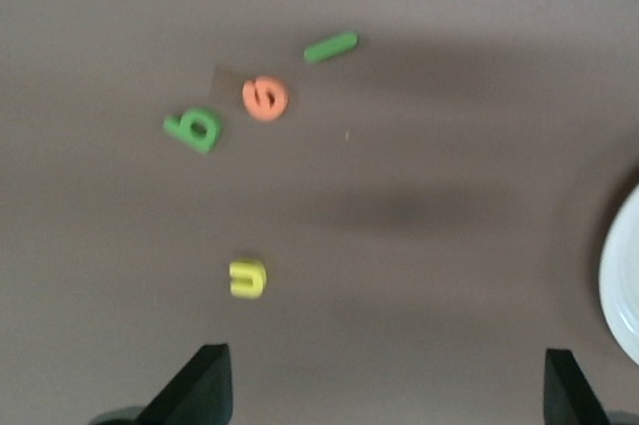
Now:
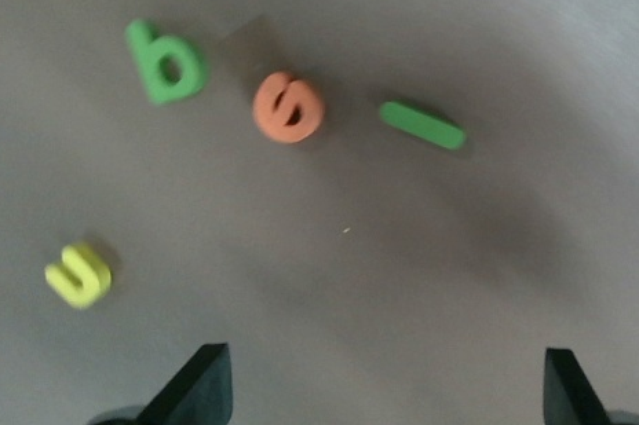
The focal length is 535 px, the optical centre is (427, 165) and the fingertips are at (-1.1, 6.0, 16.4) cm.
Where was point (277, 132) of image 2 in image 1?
[269, 112]
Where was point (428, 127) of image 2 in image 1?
[334, 45]
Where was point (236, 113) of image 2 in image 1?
[245, 123]
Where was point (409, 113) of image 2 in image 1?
[319, 47]
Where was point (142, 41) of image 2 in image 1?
[175, 126]
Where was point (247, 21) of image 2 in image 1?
[213, 73]
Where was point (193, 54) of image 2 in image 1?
[203, 110]
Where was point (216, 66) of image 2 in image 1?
[217, 107]
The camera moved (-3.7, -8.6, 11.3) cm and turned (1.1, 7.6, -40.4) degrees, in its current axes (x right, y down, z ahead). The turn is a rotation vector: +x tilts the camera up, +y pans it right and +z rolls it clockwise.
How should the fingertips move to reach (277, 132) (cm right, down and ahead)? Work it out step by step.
Same point in image 1: (269, 112)
Lens distortion: small
With the camera's turn undone = (269, 112) rotated by (-1.1, -7.6, 40.4) degrees = (268, 2)
Disparity in y = 2 - 132 = -130 px
Pixels from centre = 2 - 165 = -163 px
Depth = (focal length × move down - pixels from centre × move ahead) / disparity = (535 × (-8.6) - (-163) × 11.3) / (-130) = (-4601 - (-1841.9)) / (-130) = -2759.1 / (-130) = 21.2 cm
Right of the camera = (x - centre x) × depth / focal length = (277 - 427) × 21.2 / 535 = -5.9 cm
Down from the camera = (y - centre y) × depth / focal length = (132 - 165) × 21.2 / 535 = -1.3 cm
From the fingertips = (right, down, depth) - fingertips = (-5.9, -1.3, 21.2) - (-1.1, 6.0, 16.4) = (-4.8, -7.3, 4.8) cm
Would closing now pinch that exact spot? no
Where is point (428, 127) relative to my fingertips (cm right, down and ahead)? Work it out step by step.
Same point in image 1: (334, 45)
Lens distortion: small
With the camera's turn undone = (334, 45) rotated by (-1.1, -7.6, 40.4) degrees = (365, -4)
Disparity in y = -4 - 127 = -131 px
Pixels from centre = -4 - 165 = -169 px
Depth = (focal length × move down - pixels from centre × move ahead) / disparity = (535 × (-8.6) - (-169) × 11.3) / (-131) = (-4601 - (-1909.7)) / (-131) = -2691.3 / (-131) = 20.5 cm
Right of the camera = (x - centre x) × depth / focal length = (428 - 427) × 20.5 / 535 = 0.0 cm
Down from the camera = (y - centre y) × depth / focal length = (127 - 165) × 20.5 / 535 = -1.5 cm
From the fingertips = (right, down, depth) - fingertips = (0.0, -1.5, 20.5) - (-1.1, 6.0, 16.4) = (1.1, -7.5, 4.1) cm
Would closing now pinch that exact spot? no
